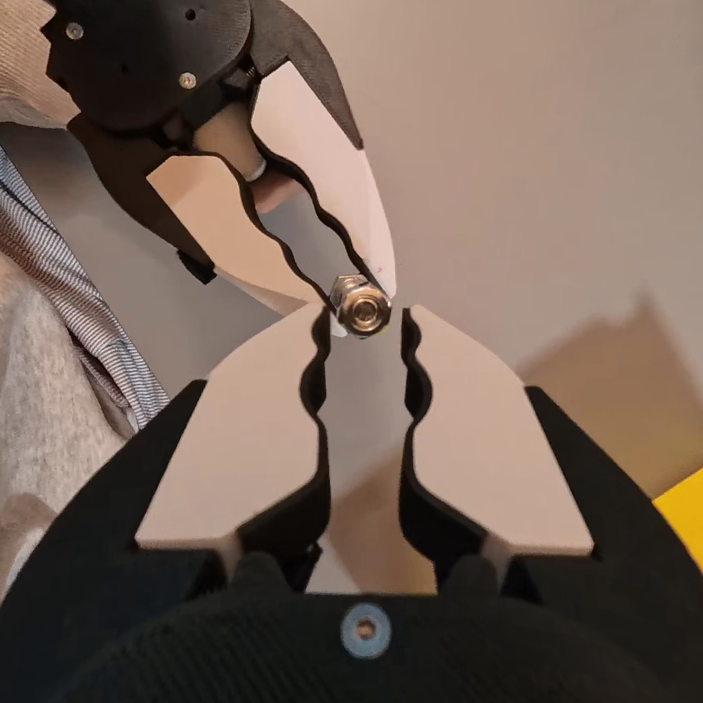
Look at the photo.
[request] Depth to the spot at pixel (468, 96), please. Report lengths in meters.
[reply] about 0.274 m
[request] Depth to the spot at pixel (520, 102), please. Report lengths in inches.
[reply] about 10.8 in
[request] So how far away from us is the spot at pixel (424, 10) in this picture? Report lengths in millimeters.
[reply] about 265 mm
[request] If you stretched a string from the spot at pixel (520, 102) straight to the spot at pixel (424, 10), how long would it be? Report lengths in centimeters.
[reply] about 8.5 cm
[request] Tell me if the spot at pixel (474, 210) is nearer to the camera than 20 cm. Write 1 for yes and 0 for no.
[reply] 0
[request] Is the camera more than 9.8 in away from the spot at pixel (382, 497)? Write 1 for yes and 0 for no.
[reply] 1
